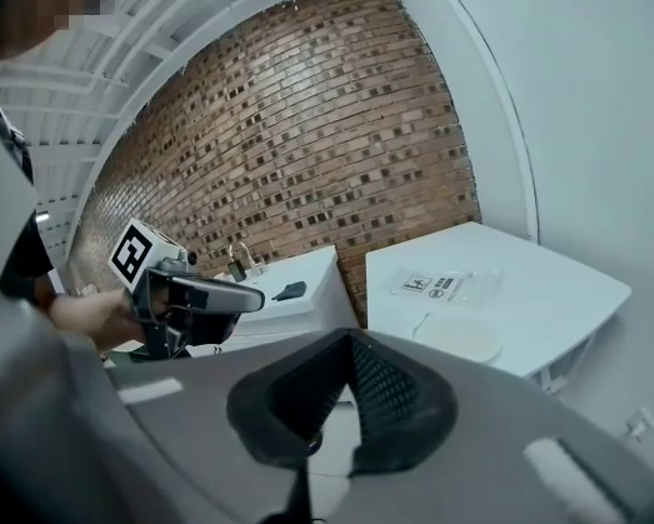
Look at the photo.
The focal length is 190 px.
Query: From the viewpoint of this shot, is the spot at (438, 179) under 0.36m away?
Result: No
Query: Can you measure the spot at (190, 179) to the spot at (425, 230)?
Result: 1.555m
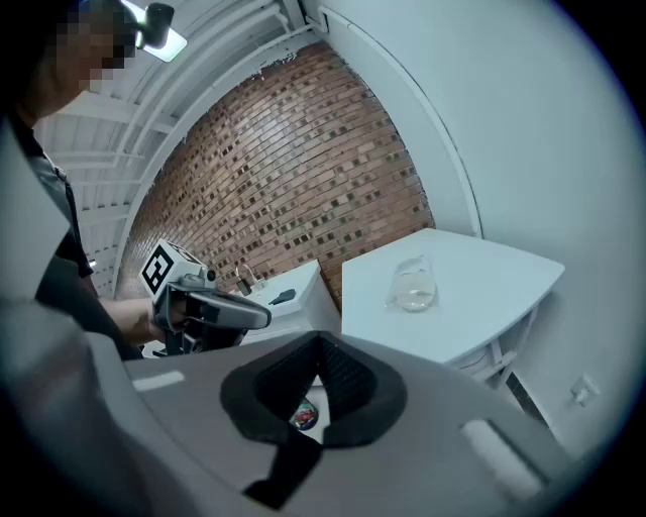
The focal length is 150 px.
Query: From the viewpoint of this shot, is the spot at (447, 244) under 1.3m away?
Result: Yes
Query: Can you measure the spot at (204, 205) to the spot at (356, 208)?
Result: 1.266m
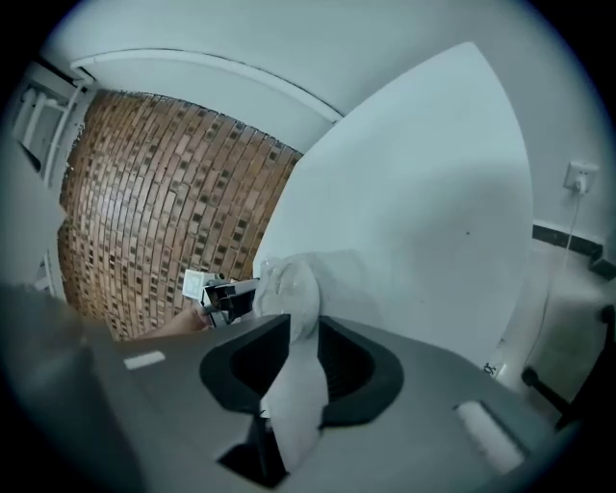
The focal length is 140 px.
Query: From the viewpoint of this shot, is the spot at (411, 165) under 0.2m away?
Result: Yes
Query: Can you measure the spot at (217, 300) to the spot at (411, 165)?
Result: 0.412m
